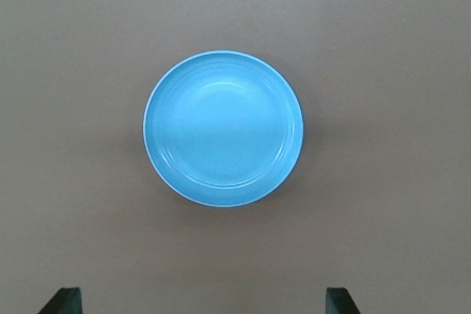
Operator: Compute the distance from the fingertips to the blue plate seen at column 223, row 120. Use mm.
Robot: Roughly 370mm
